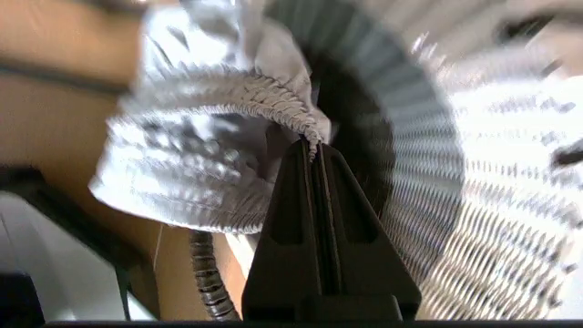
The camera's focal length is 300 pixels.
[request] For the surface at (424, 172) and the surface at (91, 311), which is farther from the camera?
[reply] The surface at (424, 172).
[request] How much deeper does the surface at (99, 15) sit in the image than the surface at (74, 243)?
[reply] 16.9 centimeters.
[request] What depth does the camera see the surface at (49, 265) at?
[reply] 34.7 centimeters.
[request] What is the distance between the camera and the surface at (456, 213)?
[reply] 39.9 centimeters.
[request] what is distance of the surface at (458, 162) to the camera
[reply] 41.3 centimeters.
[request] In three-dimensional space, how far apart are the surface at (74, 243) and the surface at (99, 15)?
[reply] 40.3 centimeters.
